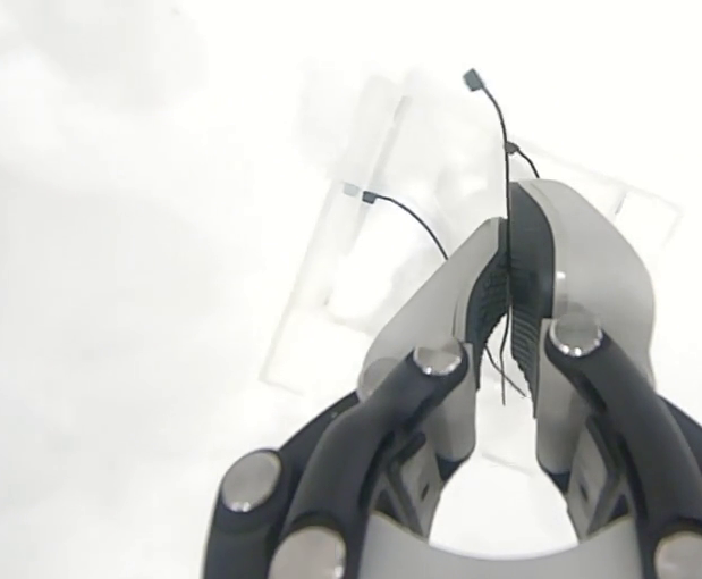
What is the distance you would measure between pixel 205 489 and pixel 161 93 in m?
0.149

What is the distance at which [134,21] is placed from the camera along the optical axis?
0.594 ft

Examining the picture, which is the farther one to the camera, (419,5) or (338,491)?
(419,5)

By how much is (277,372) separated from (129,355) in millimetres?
53

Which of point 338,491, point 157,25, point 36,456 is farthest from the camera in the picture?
point 36,456

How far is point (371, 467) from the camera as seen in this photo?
73mm

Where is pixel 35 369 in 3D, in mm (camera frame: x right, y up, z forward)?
(-106, -25, 232)

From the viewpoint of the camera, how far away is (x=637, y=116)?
0.481ft

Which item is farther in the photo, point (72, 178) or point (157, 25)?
point (72, 178)

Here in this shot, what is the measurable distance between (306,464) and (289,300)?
0.120 meters

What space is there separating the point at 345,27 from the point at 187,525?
19.9cm

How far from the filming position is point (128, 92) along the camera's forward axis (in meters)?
0.190

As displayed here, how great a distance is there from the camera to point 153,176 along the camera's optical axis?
197 millimetres

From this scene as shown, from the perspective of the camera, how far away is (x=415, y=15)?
0.157m

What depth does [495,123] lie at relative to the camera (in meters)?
0.161

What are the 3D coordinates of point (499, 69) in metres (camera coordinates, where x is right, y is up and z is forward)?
(0.049, 0.073, 0.155)

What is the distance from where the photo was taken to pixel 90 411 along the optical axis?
0.234 metres

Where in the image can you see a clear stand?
(328,290)
